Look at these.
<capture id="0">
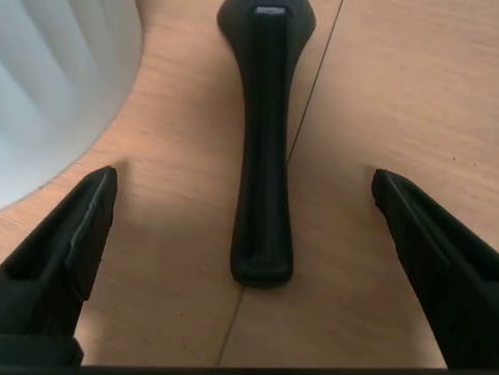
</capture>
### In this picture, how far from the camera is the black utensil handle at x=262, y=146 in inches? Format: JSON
{"result_in": 5.5}

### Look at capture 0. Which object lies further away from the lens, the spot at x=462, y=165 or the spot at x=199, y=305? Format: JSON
{"result": "spot at x=462, y=165"}

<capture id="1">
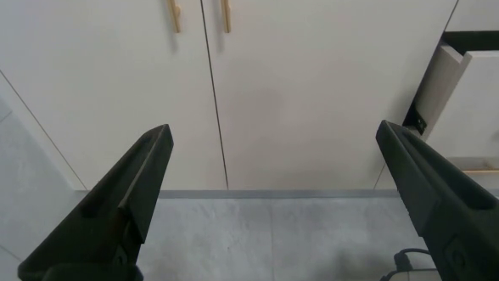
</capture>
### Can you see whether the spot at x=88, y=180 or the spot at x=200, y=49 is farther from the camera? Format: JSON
{"result": "spot at x=88, y=180"}

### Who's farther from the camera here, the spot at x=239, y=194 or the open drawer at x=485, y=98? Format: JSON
{"result": "spot at x=239, y=194"}

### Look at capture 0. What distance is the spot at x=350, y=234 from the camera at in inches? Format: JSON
{"result_in": 5.5}

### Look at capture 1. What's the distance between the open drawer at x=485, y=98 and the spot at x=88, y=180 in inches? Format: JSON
{"result_in": 34.9}

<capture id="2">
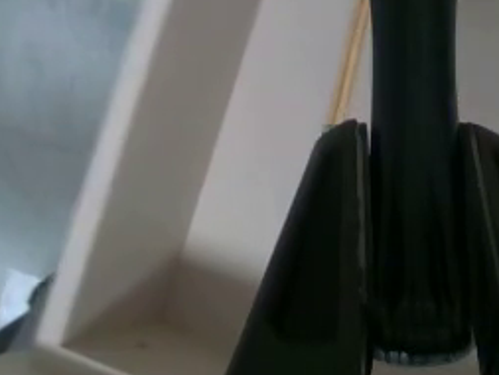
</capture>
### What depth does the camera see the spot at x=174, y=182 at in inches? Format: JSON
{"result_in": 20.1}

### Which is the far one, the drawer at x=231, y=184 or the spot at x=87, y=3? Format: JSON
{"result": "spot at x=87, y=3"}

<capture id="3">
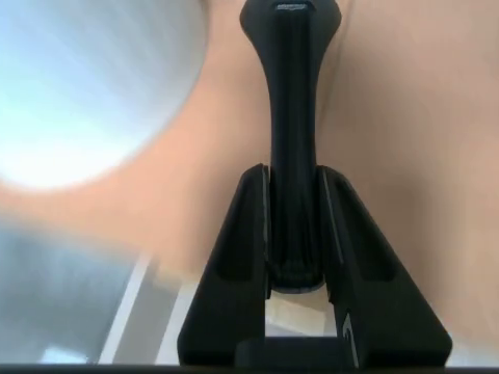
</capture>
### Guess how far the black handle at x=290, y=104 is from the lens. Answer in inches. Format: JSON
{"result_in": 5.1}

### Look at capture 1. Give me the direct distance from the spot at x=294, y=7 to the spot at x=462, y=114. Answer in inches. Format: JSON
{"result_in": 14.8}

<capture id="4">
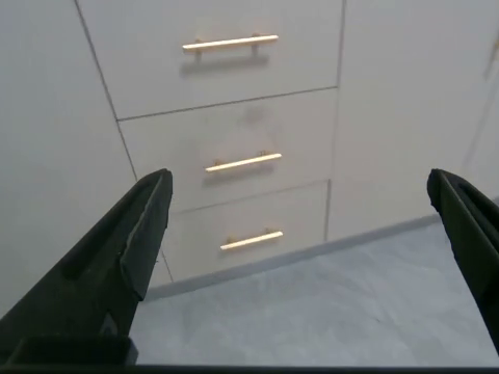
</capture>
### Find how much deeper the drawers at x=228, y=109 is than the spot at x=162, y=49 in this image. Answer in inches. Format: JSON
{"result_in": 3.7}

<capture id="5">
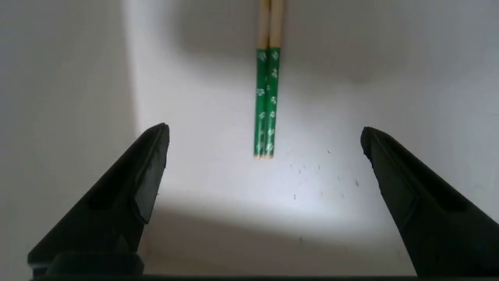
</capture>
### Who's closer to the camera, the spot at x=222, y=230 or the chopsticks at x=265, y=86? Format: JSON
{"result": "chopsticks at x=265, y=86"}

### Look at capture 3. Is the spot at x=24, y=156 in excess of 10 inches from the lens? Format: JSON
{"result": false}

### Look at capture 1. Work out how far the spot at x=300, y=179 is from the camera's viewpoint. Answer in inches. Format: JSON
{"result_in": 28.1}

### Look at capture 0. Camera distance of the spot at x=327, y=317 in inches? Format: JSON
{"result_in": 5.1}

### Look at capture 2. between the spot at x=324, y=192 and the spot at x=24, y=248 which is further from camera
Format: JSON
{"result": "spot at x=24, y=248"}

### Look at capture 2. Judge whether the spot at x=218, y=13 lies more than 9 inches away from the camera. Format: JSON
{"result": true}

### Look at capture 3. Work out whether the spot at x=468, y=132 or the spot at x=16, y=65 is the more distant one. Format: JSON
{"result": "spot at x=468, y=132"}

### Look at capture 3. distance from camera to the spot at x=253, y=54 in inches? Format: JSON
{"result_in": 8.5}

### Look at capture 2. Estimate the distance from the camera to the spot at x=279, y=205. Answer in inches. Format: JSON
{"result_in": 21.1}

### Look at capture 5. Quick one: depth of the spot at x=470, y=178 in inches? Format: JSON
{"result_in": 6.6}

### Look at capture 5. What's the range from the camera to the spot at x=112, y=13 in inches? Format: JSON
{"result_in": 5.9}

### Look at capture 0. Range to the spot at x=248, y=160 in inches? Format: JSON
{"result_in": 5.5}

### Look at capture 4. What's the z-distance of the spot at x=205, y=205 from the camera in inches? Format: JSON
{"result_in": 30.7}

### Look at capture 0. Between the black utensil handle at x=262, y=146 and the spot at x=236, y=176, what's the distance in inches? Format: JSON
{"result_in": 0.7}

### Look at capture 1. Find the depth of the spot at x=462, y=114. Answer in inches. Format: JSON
{"result_in": 20.1}

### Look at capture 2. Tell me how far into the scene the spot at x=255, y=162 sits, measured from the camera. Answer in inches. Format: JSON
{"result_in": 21.4}

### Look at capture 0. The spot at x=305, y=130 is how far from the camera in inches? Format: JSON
{"result_in": 6.1}

